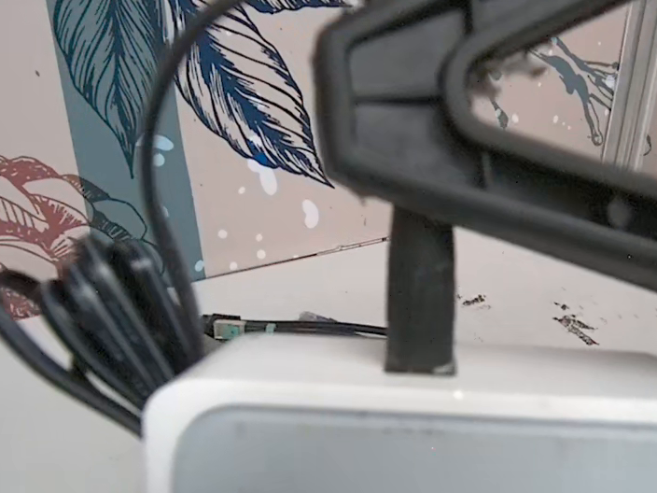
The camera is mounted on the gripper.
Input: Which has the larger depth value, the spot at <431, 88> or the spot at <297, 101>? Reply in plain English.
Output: In terms of distance to the camera, between the spot at <431, 88> and the spot at <297, 101> the larger belongs to the spot at <297, 101>.
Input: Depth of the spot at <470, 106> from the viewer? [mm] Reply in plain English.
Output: Looking through the camera, the spot at <470, 106> is about 63 mm away.
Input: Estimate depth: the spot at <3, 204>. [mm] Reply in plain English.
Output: The spot at <3, 204> is at a depth of 545 mm.
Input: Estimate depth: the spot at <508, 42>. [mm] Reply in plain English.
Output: The camera's distance to the spot at <508, 42> comes out to 63 mm.
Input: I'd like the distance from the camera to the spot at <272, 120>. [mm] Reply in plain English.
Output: In this image, the depth of the spot at <272, 120> is roughly 623 mm.
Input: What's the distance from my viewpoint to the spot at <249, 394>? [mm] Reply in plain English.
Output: From where the picture was taken, the spot at <249, 394> is about 68 mm away.
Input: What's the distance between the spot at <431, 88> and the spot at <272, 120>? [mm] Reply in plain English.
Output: Taking depth into account, the spot at <431, 88> and the spot at <272, 120> are 570 mm apart.
